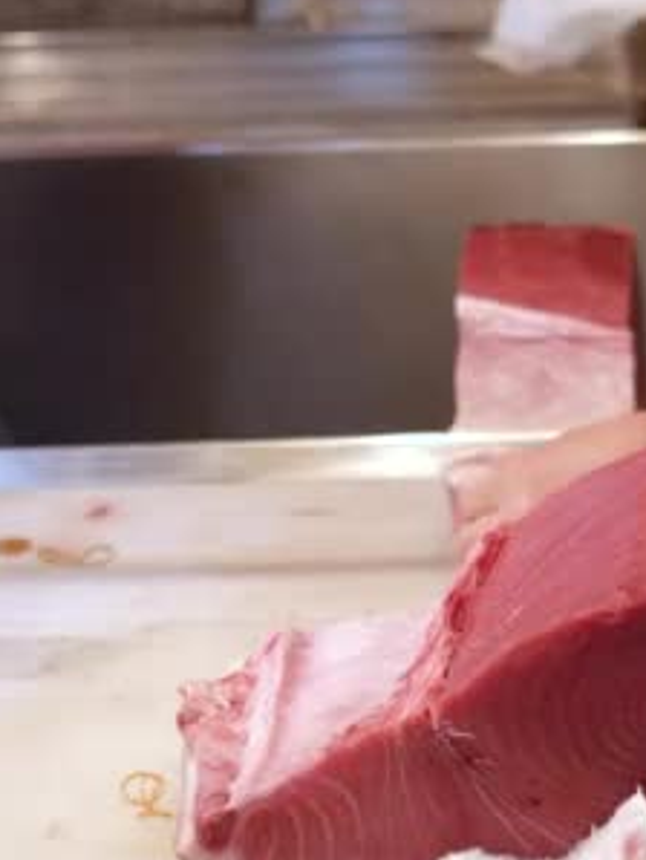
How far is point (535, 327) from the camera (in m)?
1.624
